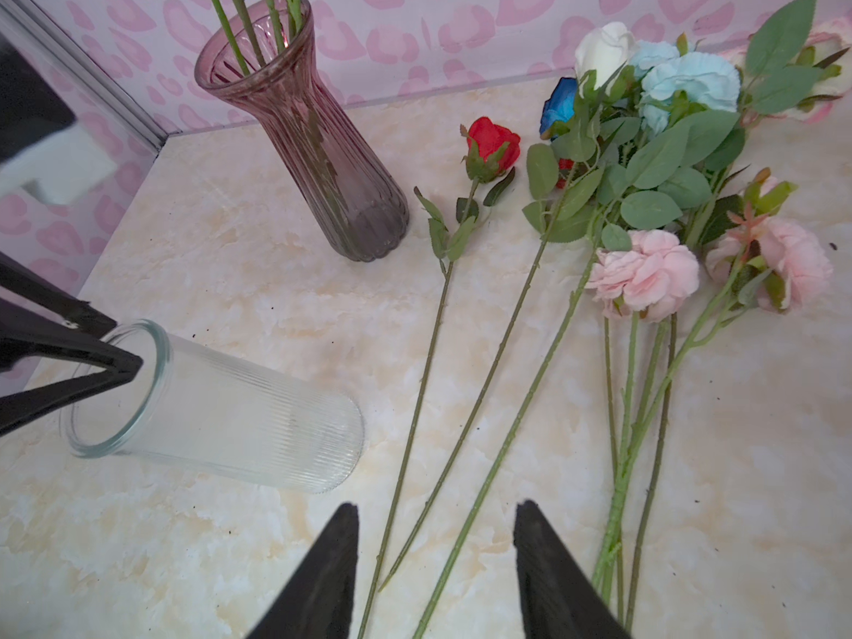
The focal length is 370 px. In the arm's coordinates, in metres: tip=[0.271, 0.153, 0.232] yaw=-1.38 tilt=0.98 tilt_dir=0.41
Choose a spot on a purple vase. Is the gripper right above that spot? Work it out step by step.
Purple vase: at (310, 144)
Spot straight below the gripper: (515, 517)
Offset right in the image ≈ -0.126 m
Offset up in the image ≈ 0.260 m
Image right, in the arm's axes = (cos(yaw), sin(yaw)) = (cos(-1.38), sin(-1.38)) = (0.190, -0.982)
Image up, in the arm's axes = (-sin(yaw), cos(yaw)) = (0.982, 0.190)
Move = offset right × image right + offset up × image up = -0.126 × (0.190, -0.982) + 0.260 × (0.982, 0.190) = (0.231, 0.173) m
New position = tip + move = (0.271, 0.153) + (0.231, 0.173) = (0.502, 0.326) m
Distance to move = √(0.231² + 0.173²) = 0.289 m
Lined up (within 0.02 m)? 0.289 ≥ 0.02, so no
